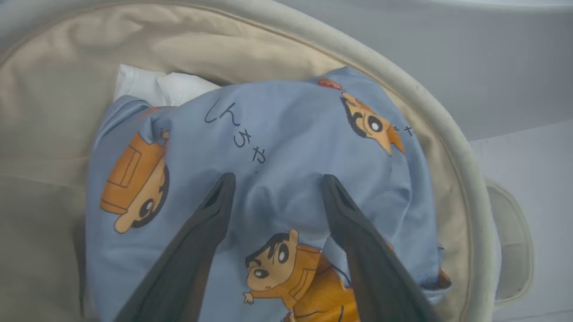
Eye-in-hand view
the top blue garment at pixel column 287, row 133 z-depth: 109 millimeters.
pixel column 115, row 146 z-depth: 125 millimeters.
pixel column 62, row 231 z-depth: 138 millimeters.
pixel column 215, row 146 z-depth: 109 millimeters.
